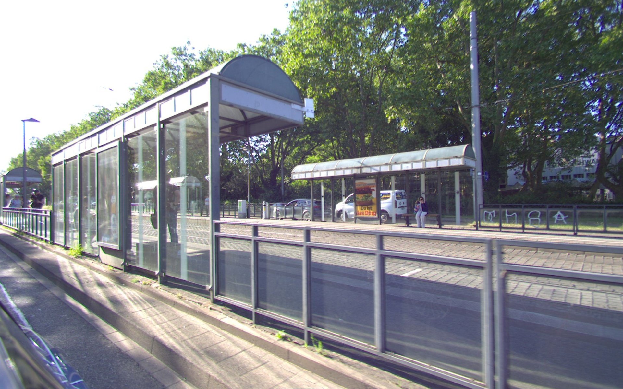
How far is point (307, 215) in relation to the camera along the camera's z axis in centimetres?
1799

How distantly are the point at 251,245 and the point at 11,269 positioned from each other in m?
5.99

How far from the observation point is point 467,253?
868 cm

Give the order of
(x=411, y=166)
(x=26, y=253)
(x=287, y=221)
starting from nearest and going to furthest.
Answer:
(x=26, y=253)
(x=411, y=166)
(x=287, y=221)

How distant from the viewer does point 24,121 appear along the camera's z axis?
13022 mm

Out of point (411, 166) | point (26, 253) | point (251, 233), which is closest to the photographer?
point (26, 253)

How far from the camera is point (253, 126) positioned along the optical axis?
5.73 metres

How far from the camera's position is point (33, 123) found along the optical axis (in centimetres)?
1342

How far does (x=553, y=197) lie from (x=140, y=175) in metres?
28.6

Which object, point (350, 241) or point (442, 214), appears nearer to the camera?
point (350, 241)

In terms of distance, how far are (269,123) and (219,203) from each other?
7.18 ft

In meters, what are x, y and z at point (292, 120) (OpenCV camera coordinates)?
(-0.21, -1.07, 4.87)

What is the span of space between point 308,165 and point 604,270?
11871 mm

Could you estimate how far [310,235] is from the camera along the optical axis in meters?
14.0

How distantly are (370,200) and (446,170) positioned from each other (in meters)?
3.68

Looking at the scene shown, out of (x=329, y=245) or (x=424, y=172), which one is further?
(x=424, y=172)

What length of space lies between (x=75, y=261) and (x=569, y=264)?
10709mm

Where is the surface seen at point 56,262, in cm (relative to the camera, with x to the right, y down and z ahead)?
(-547, 146, 708)

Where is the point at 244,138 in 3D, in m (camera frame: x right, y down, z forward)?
(-1.15, -0.99, 5.98)

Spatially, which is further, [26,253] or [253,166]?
[253,166]

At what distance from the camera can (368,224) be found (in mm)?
15356

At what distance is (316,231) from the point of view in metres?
14.0

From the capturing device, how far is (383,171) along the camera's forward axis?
43.1ft
